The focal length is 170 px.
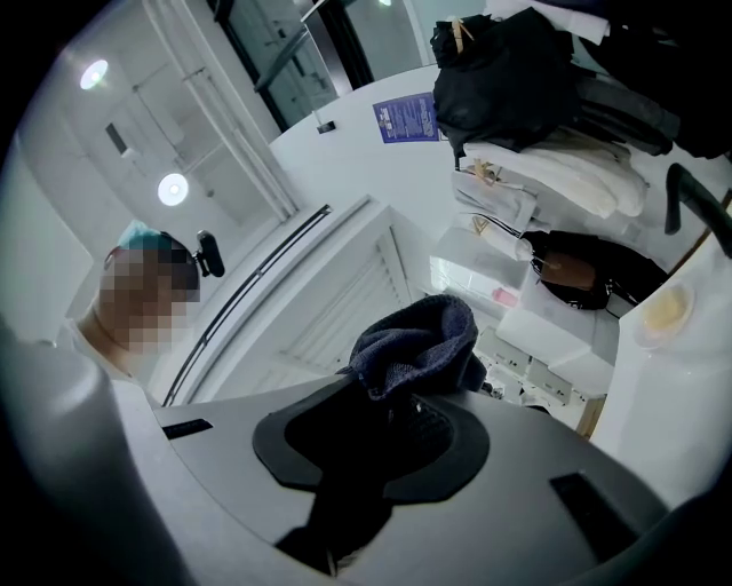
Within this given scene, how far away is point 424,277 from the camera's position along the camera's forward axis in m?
2.217

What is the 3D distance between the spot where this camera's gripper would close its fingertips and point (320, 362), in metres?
2.600

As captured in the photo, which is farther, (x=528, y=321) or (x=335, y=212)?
(x=335, y=212)

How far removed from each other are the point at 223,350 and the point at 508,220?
7.585ft

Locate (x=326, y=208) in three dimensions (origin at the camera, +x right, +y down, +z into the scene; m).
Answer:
(-0.733, -1.257, 2.442)

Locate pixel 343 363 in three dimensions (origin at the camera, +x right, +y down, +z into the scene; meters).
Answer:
(-0.538, 1.261, 2.859)

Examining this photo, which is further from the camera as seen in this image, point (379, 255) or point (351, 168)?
point (379, 255)

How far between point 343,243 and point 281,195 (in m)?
2.264

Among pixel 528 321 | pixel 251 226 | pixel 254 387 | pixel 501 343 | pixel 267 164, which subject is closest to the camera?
pixel 528 321

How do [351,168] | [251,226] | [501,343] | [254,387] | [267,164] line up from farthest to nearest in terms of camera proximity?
[251,226]
[267,164]
[254,387]
[351,168]
[501,343]

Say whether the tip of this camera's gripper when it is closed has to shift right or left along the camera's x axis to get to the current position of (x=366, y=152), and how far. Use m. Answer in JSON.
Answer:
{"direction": "left", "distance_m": 0.061}

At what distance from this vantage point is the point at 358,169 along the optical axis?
4.788 ft

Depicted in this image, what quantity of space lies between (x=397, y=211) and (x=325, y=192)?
4.101 ft

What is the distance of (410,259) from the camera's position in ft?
7.007

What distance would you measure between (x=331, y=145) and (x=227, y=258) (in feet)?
9.651

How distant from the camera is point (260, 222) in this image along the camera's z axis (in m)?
2.960

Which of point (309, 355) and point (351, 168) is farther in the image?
point (309, 355)

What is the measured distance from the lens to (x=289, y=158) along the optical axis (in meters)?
2.010

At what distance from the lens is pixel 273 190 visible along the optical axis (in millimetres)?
2563

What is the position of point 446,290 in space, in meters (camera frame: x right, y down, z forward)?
(0.628, -0.009, 1.444)

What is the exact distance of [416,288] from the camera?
2.750m

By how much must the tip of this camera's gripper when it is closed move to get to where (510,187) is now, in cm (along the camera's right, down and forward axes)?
(56.9, -48.3, 43.2)

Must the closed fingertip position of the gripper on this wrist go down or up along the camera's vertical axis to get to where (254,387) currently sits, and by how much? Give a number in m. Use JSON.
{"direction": "down", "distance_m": 1.103}

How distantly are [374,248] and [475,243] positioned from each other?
1.269m

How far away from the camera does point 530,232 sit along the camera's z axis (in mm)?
680

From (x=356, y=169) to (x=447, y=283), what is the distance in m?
1.368

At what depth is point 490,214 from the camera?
0.710m
